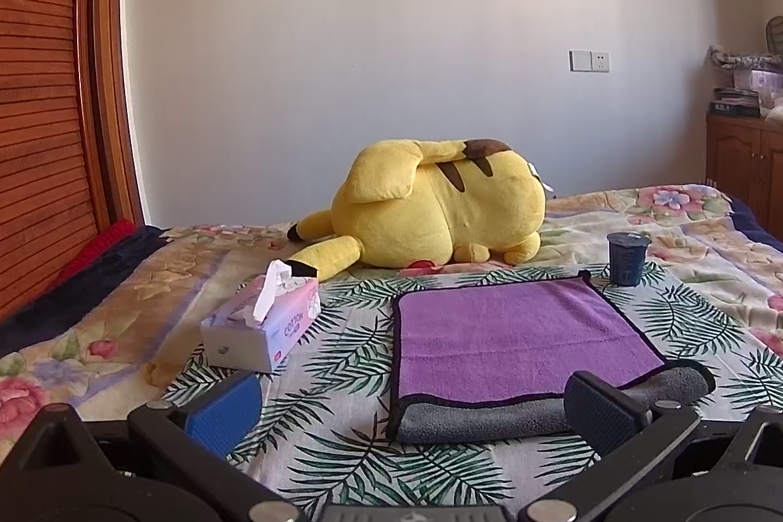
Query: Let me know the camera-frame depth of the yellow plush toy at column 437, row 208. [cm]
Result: ~77.3 cm.
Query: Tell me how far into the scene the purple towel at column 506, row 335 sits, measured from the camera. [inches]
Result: ~20.0 in.
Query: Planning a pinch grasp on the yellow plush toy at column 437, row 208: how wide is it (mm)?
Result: ~202 mm.
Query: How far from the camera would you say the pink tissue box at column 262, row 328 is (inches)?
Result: ~17.6 in.
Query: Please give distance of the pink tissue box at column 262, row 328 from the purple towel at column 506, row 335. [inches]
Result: ~10.2 in.
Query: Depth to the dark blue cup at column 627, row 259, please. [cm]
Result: ~60.4 cm.
